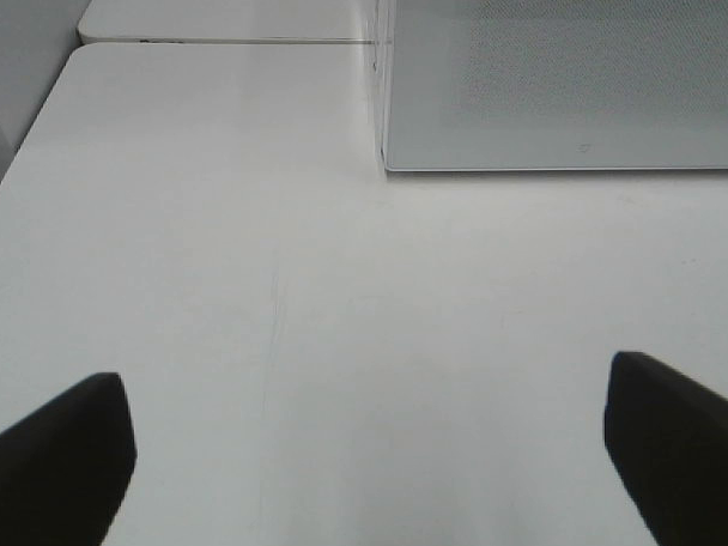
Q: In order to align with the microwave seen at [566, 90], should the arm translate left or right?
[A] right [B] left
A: A
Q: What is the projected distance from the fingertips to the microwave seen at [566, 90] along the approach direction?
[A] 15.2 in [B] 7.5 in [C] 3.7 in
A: A
